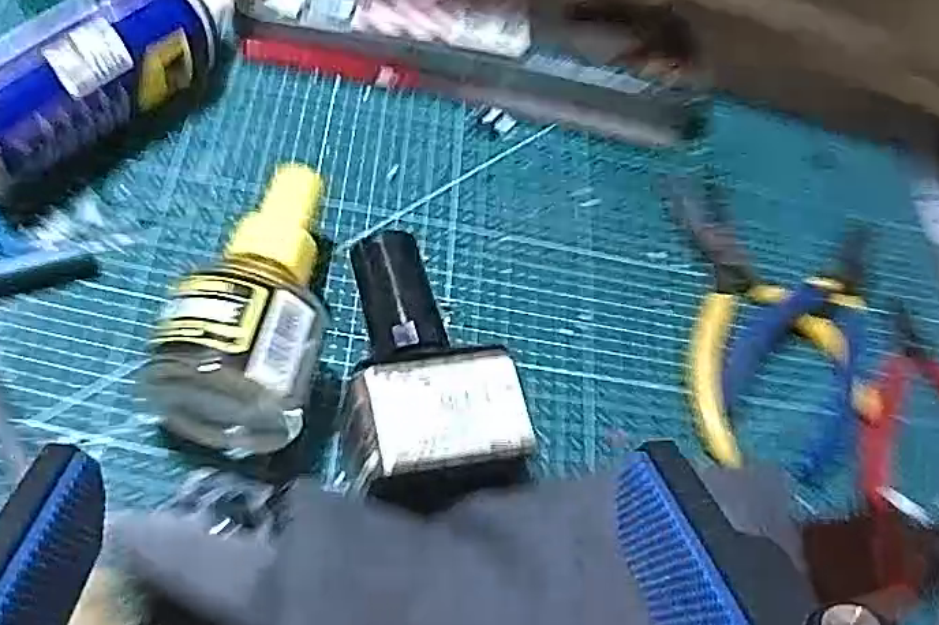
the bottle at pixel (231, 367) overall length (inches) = 3
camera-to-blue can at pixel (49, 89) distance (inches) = 10
